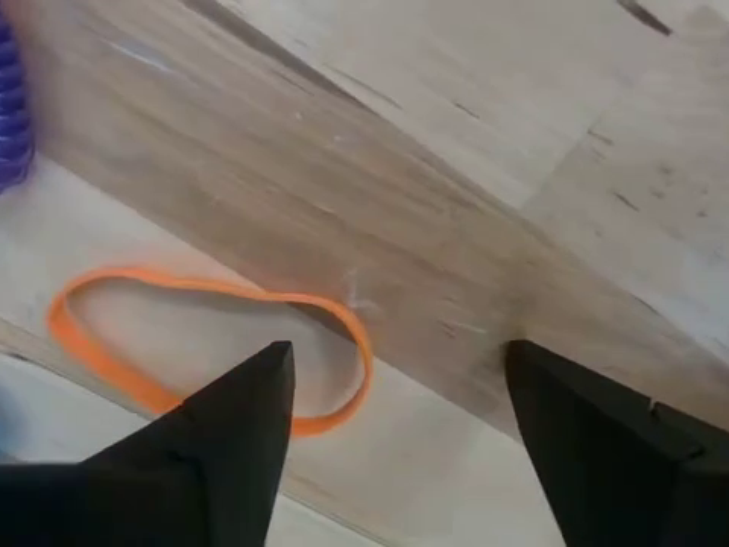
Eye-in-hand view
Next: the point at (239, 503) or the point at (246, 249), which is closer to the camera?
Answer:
Closer: the point at (239, 503)
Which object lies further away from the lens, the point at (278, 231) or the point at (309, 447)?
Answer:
The point at (309, 447) is more distant.
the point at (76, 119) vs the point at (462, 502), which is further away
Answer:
Probably the point at (462, 502).
